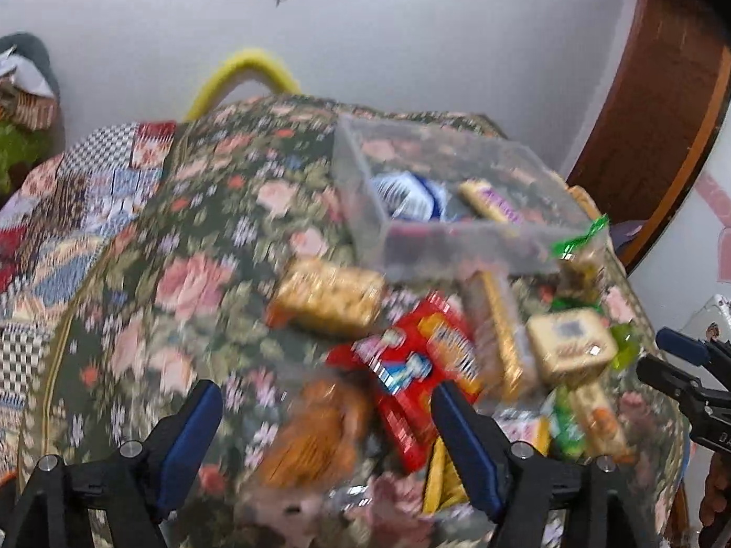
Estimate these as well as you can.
[request] If the purple-and-yellow bar is struck on the side facing away from the orange packet at pixel (322, 431), which way does it get knocked from the camera's view, right or left?
[reply] Left.
[request] Suppose a toy car drives from the purple-and-yellow bar straight to the photo's left side. Does it have to cross the middle of the photo?
[reply] Yes.
[request] Suppose the lens is sharp at the distance of the golden cracker pack. Is the orange packet at pixel (322, 431) blurry from being behind the focus or in front of the focus?
[reply] In front of the focus.
[request] Using top-left origin pixel coordinates, which of the purple-and-yellow bar or the red packet at pixel (411, 363) has the maximum vertical coordinate?
[reply] The red packet.
